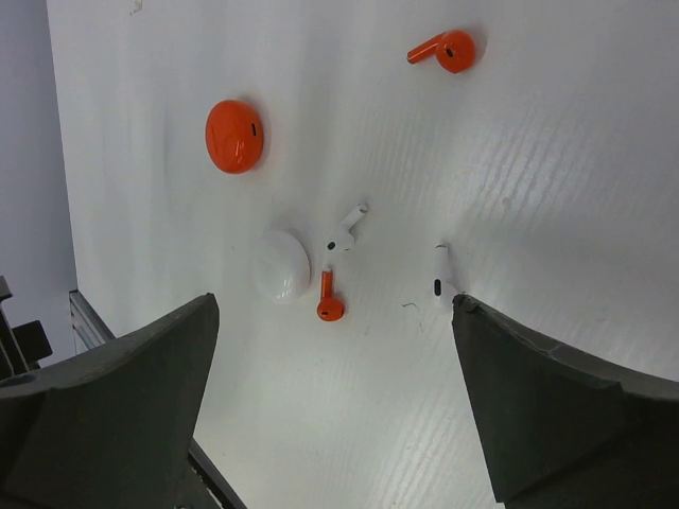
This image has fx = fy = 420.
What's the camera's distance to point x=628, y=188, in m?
0.144 m

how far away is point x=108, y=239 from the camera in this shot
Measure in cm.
53.6 cm

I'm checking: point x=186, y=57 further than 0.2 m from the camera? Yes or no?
Yes

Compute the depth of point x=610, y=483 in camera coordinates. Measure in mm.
67 mm

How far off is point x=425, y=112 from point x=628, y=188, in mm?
89 mm

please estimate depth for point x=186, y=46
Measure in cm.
31.8 cm

